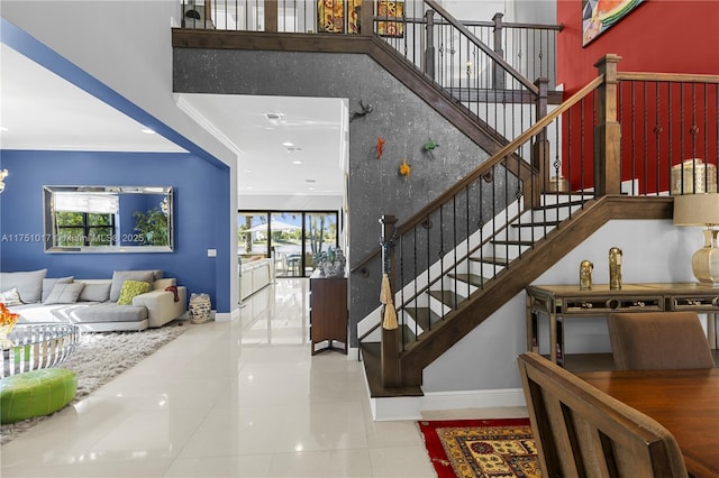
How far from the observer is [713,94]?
3.18 meters

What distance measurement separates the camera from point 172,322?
578 centimetres

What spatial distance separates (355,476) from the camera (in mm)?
2045

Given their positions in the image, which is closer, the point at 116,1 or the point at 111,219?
the point at 116,1

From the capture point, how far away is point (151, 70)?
3.41 meters

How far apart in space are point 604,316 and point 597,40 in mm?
3695

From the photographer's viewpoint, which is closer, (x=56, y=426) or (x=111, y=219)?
(x=56, y=426)

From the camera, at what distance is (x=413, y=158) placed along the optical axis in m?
4.05

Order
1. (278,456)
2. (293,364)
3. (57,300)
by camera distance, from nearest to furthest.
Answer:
(278,456) < (293,364) < (57,300)

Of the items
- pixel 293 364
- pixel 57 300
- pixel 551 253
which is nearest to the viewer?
pixel 551 253

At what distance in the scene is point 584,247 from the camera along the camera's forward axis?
9.25 ft

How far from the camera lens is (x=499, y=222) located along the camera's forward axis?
4.25m

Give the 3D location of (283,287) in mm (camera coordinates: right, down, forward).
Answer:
(-2039, 1314, 9711)

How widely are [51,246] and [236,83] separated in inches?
178

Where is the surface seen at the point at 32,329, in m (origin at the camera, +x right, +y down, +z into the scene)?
(-3.23, 0.89, 3.56)

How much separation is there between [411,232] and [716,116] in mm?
2880

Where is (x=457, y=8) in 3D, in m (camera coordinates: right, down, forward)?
(1.95, -4.59, 7.18)

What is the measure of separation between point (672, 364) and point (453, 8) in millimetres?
7561

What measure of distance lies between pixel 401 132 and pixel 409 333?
7.15 ft

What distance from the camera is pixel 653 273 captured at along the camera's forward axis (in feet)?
9.37

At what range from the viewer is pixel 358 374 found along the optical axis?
141 inches

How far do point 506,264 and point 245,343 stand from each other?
3.38 m
